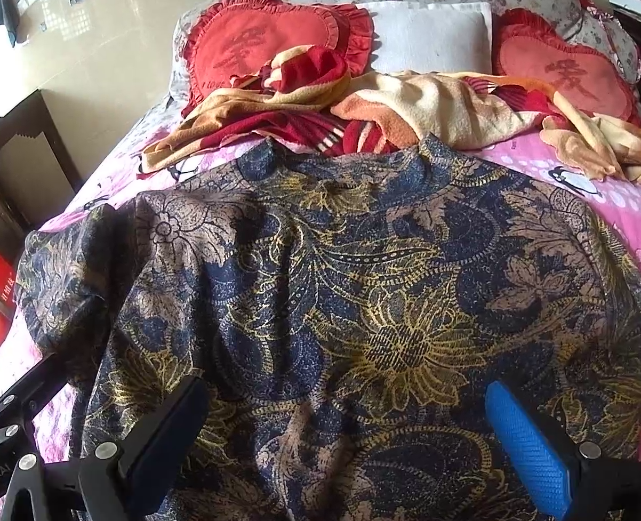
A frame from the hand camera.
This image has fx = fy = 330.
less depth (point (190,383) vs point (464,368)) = point (190,383)
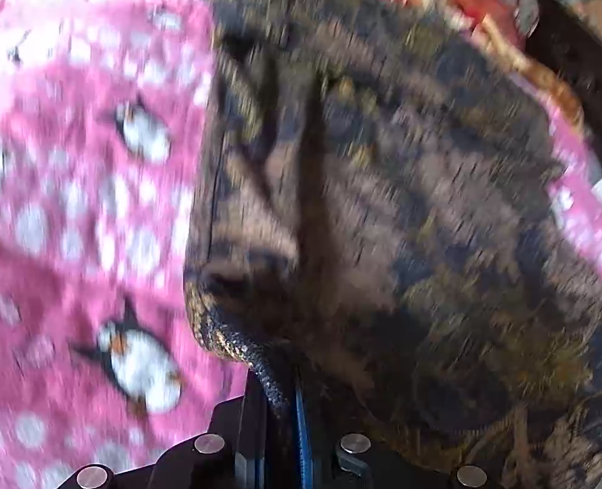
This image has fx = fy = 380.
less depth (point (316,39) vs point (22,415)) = point (22,415)
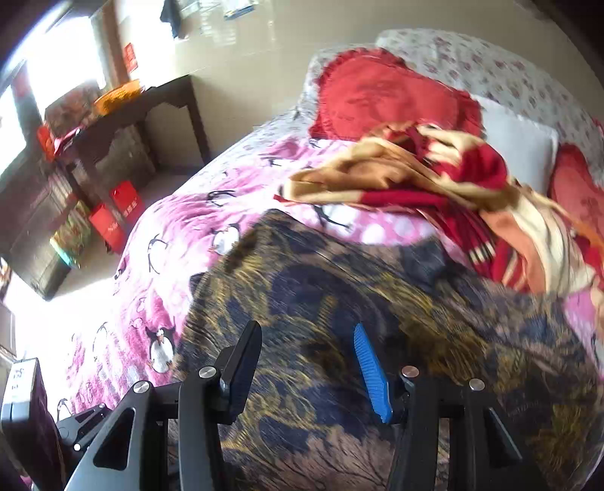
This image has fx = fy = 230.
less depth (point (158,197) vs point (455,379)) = point (455,379)
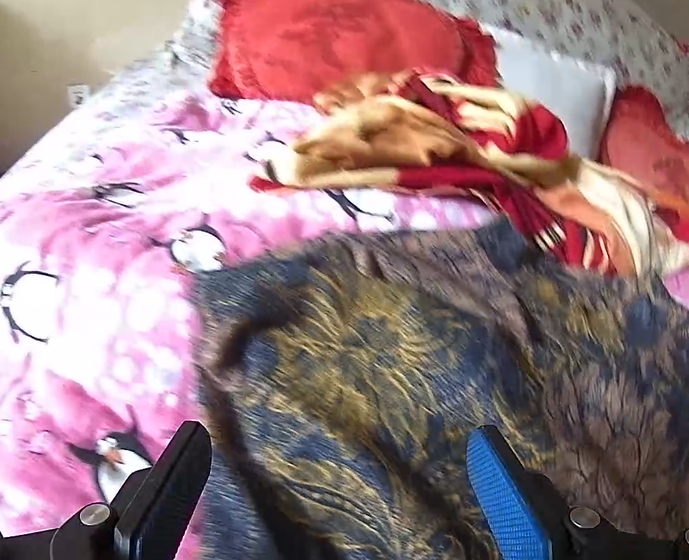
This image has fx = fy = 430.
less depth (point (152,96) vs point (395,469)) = point (395,469)
